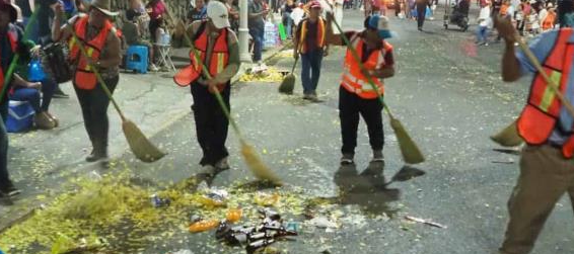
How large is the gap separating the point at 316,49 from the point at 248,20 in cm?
604

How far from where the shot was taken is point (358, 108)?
7.23 meters

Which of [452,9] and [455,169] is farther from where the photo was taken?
[452,9]

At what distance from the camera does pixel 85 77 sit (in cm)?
705

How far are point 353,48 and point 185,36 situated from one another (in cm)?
171

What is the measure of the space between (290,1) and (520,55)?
18077 mm

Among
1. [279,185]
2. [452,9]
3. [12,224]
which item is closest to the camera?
[12,224]

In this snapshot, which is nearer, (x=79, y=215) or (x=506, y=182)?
(x=79, y=215)

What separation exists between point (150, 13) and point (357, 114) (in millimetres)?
8161

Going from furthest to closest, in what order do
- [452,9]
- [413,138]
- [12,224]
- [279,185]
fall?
[452,9], [413,138], [279,185], [12,224]

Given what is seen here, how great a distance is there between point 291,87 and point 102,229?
6.41m

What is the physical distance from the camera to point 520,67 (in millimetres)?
4075

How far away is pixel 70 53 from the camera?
23.0ft

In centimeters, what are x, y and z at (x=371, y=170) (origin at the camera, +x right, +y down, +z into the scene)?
(89, 46, 712)

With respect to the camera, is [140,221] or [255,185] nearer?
[140,221]

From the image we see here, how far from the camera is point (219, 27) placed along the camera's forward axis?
6.65m

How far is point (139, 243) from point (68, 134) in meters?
3.59

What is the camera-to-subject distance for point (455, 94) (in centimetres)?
1221

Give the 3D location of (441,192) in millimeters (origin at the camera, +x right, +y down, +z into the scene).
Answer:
(1474, 629, 6439)

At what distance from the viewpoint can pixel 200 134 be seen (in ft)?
22.8

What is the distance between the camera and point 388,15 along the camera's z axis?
39586 millimetres

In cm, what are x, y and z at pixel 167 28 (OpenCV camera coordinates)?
(-269, -223, 1563)

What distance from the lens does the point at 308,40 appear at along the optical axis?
11.2m
